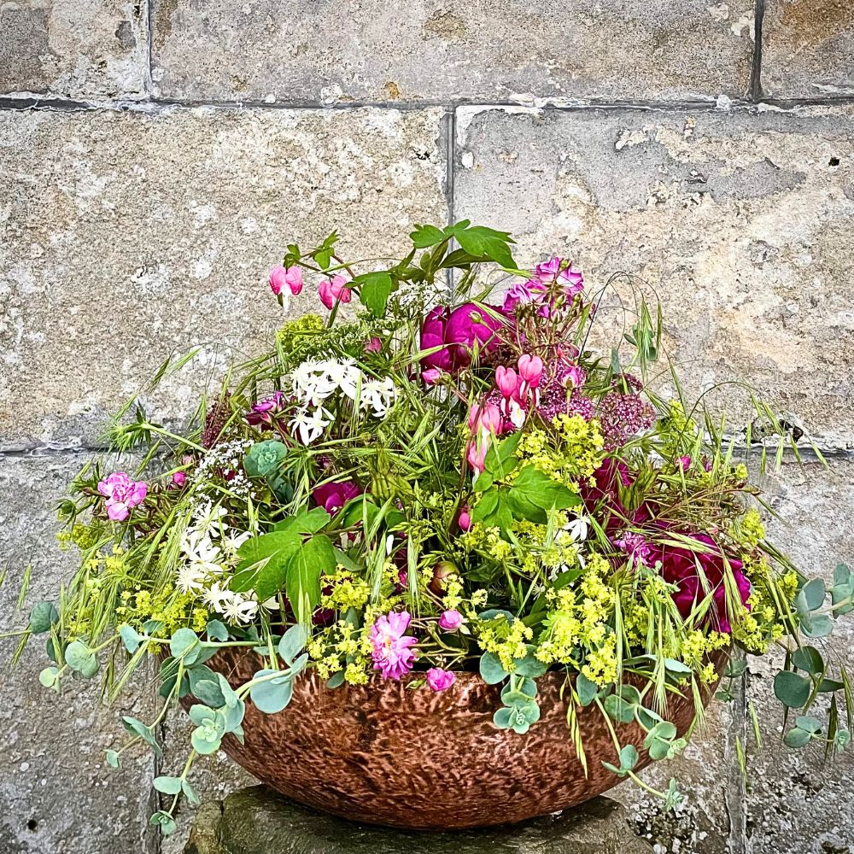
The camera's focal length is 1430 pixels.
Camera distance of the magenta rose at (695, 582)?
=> About 1.075 metres.
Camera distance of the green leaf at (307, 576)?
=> About 0.957 metres.
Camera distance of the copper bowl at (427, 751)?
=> About 1.012 metres.
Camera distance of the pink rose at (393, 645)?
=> About 0.982 metres.
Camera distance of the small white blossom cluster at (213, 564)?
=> About 1.049 metres.
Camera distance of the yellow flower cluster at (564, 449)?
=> About 1.069 metres.
